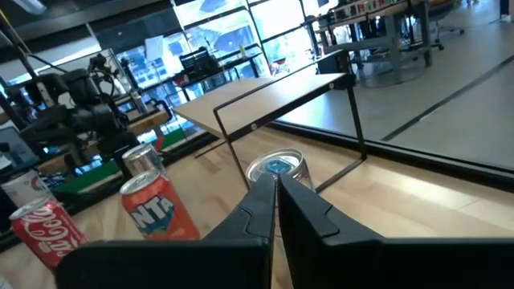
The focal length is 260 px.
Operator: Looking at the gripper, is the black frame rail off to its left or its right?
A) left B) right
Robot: B)
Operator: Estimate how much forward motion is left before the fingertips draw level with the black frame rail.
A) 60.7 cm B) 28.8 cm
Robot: B)
